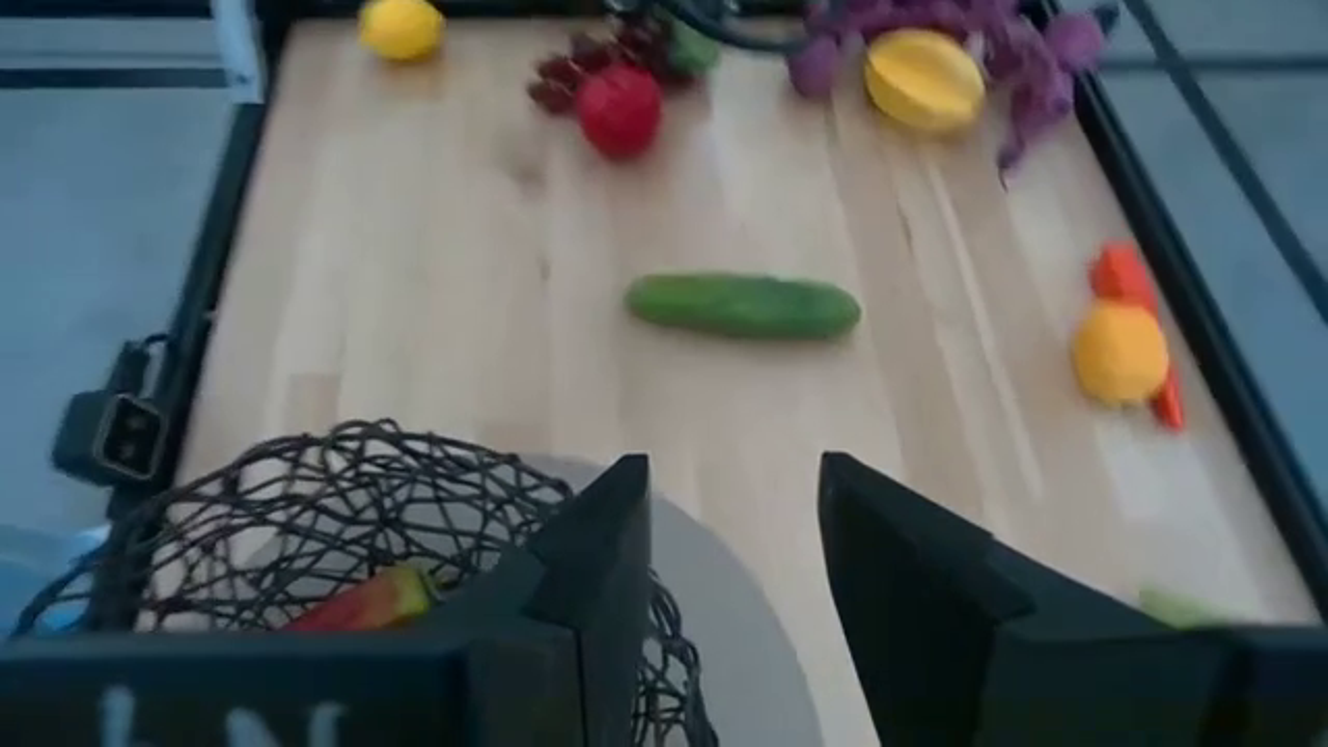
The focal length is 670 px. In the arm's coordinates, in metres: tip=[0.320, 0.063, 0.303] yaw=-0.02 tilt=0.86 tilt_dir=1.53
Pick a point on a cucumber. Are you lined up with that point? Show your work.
Cucumber: at (758, 308)
Where the gripper would land if lowered vertically: (673, 639)
Gap right in the image ≈ 0.064 m
Gap up in the image ≈ 0.221 m
Image right, in the arm's axes = (cos(yaw), sin(yaw)) = (cos(-0.02), sin(-0.02)) = (1.000, -0.020)
Image up, in the arm's axes = (-sin(yaw), cos(yaw)) = (0.020, 1.000)
Move = gap right × image right + gap up × image up = 0.064 × (1.000, -0.020) + 0.221 × (0.020, 1.000) = (0.068, 0.220) m
Target = tip + move = (0.320, 0.063) + (0.068, 0.220) = (0.388, 0.283) m
Length of the move = √(0.068² + 0.220²) = 0.230 m
Lined up (within 0.02 m)? 0.230 ≥ 0.02, so no
